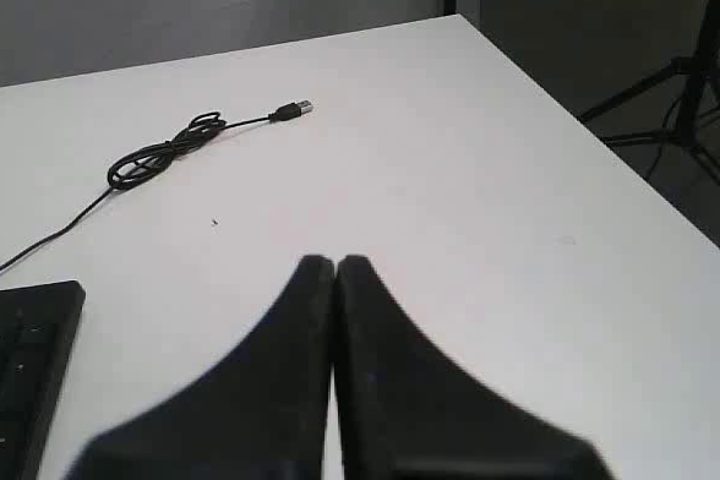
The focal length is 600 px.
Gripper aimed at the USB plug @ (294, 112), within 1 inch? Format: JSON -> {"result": false}
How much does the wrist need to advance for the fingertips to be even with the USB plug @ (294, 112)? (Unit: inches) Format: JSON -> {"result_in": 15.9}
